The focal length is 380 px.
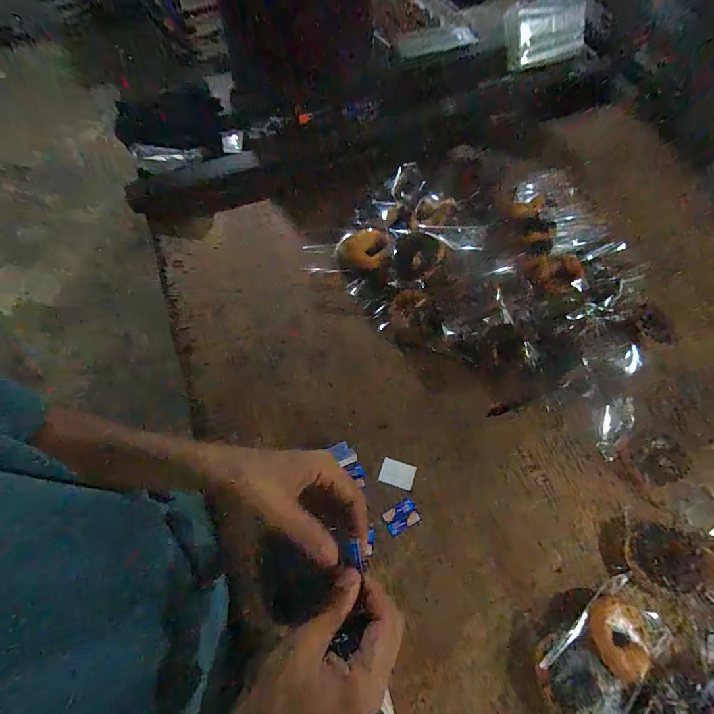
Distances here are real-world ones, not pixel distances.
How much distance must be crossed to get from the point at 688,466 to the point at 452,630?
429mm

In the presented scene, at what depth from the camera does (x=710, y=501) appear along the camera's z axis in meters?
0.523

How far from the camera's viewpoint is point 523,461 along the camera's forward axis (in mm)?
583

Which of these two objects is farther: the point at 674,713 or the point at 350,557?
the point at 674,713

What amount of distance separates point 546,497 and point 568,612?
0.148 m

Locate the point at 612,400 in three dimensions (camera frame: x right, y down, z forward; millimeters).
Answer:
(416, 70, 592)

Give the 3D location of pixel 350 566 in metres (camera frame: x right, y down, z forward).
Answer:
(-0.004, 0.170, 0.305)

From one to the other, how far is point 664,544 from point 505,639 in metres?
0.265

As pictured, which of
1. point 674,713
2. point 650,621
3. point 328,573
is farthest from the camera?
point 650,621

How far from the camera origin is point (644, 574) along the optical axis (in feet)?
1.621

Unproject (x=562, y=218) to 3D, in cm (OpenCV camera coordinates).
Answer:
(36.5, -24.5, 65.9)

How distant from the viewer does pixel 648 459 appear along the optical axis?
0.557 meters

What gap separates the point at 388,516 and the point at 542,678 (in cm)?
26.3

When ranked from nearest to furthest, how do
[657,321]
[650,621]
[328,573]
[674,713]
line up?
1. [328,573]
2. [674,713]
3. [650,621]
4. [657,321]

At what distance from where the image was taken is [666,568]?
49.3cm

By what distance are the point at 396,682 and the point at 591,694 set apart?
232 millimetres

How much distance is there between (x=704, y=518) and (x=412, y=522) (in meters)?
0.416

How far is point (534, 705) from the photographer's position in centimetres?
43.6

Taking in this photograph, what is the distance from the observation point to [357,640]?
275 millimetres

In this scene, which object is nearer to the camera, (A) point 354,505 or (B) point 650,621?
(A) point 354,505

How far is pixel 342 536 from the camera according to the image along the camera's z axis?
313 mm

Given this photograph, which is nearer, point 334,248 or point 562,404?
point 562,404

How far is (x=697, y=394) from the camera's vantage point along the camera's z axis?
61.7 centimetres
